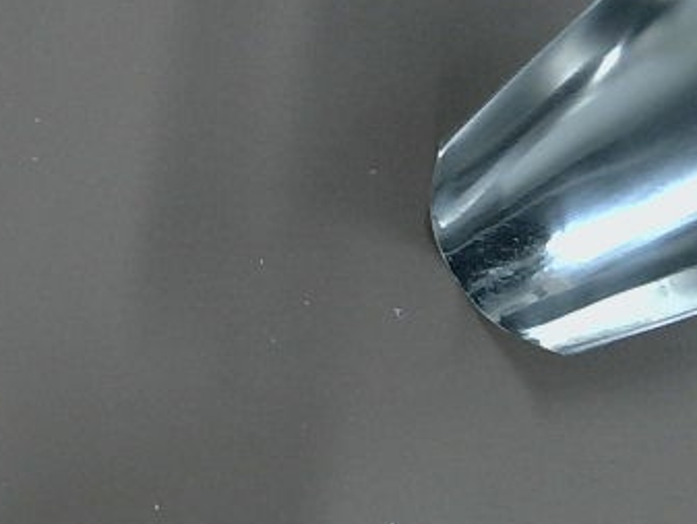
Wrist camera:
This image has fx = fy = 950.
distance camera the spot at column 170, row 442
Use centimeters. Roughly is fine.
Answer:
29
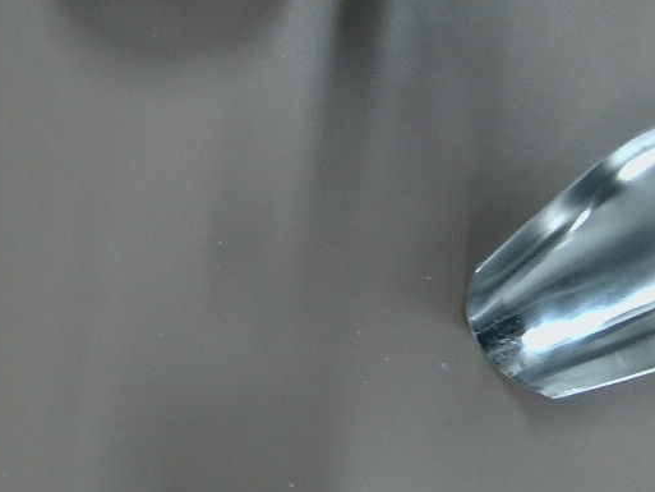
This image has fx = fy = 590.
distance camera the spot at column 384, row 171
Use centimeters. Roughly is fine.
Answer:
30
